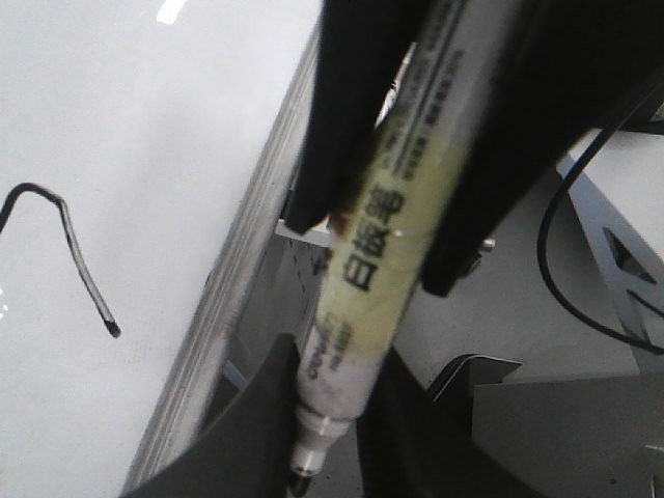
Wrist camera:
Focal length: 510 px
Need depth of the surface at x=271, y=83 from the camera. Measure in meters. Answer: 0.247 m
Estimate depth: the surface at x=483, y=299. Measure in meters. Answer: 1.127 m
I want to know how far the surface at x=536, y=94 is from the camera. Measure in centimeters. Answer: 7.9 cm
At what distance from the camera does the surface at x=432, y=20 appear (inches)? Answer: 2.5 in
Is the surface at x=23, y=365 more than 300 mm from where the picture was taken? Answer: no
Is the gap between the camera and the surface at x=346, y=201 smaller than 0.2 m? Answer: yes
